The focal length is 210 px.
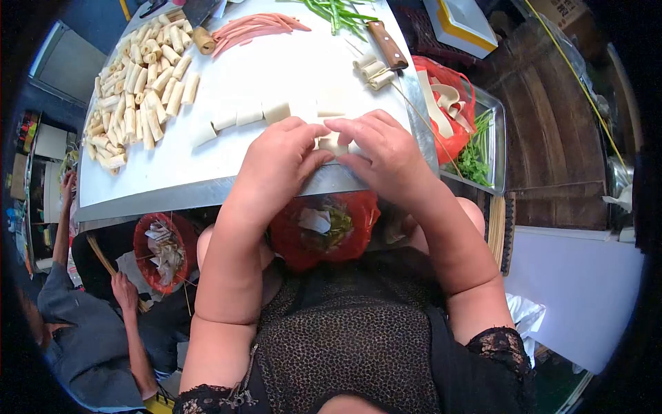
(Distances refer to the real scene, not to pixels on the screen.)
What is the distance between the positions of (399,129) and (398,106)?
0.306 feet

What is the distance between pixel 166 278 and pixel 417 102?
0.811 metres

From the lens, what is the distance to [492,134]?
53.2cm

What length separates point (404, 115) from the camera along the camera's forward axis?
0.937 ft

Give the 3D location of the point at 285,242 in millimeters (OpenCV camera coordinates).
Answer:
(-113, 114, 553)

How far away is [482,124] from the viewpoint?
523mm

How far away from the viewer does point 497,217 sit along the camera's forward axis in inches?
22.10

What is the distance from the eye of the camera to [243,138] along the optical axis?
27.5 centimetres

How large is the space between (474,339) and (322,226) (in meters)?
0.451

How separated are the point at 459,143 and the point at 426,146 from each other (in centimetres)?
31.5

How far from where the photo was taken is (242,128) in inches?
10.68

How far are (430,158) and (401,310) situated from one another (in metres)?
0.220

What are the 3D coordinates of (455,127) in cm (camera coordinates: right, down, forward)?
(35.4, -20.3, 48.9)

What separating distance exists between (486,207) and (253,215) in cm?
71.9

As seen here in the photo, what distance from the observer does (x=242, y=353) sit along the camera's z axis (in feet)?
0.687

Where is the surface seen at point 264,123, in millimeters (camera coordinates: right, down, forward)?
(-88, -106, 273)

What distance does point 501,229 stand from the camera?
0.563m

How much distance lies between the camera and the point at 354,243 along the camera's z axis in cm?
57.3
